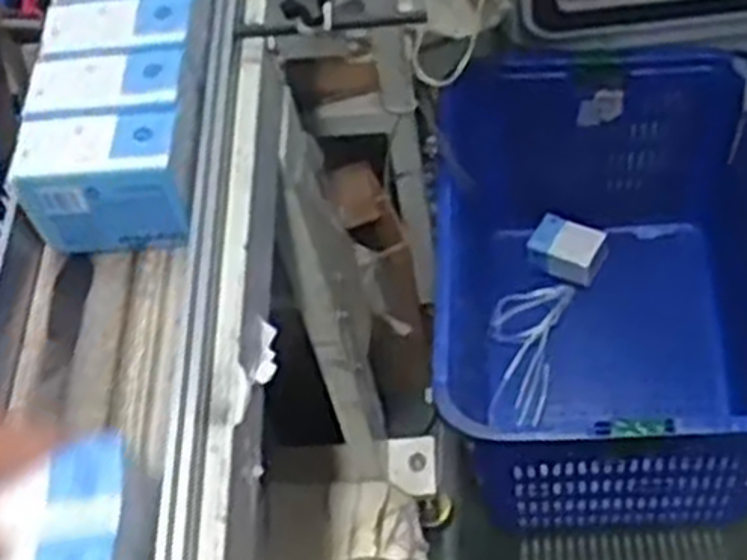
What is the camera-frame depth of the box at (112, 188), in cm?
85.1
